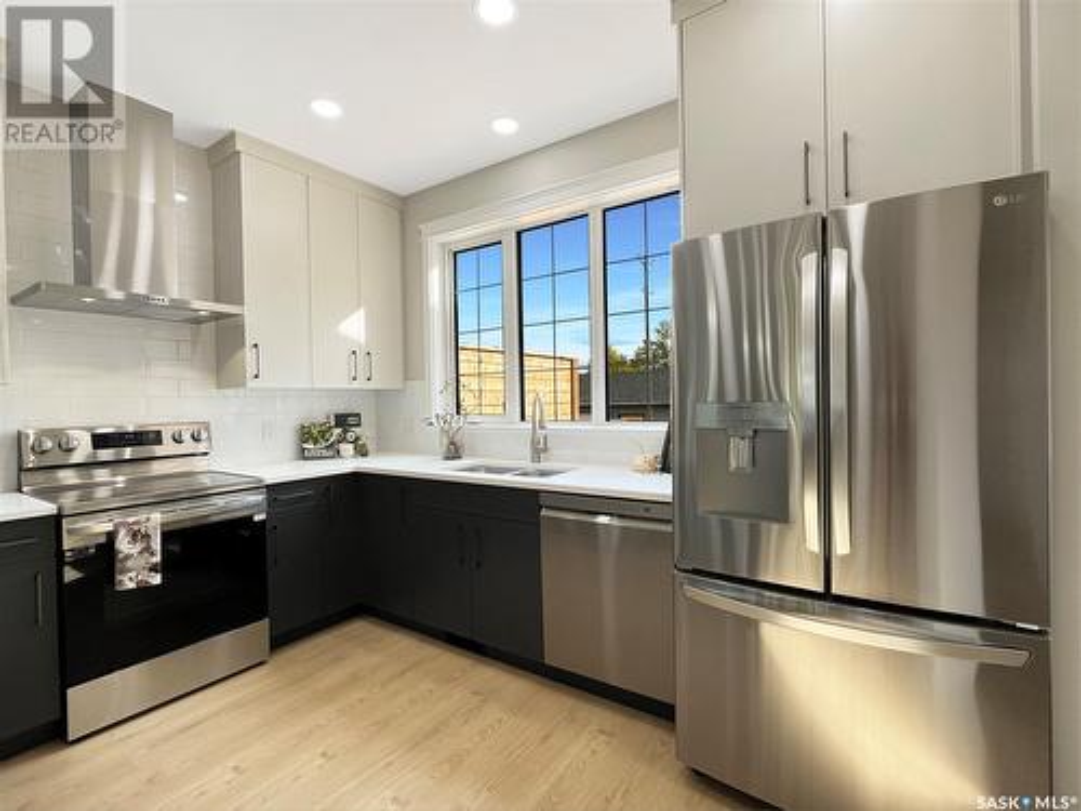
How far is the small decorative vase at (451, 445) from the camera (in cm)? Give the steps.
Endpoints: (453, 429), (453, 460)
Real span ≈ 20.1 cm
Span in the image = 460 - 429 = 31 px
Focal length ≈ 520 px
Depth = focal length × real span / span in the image = 520 × 20.1 / 31 = 337.2 cm
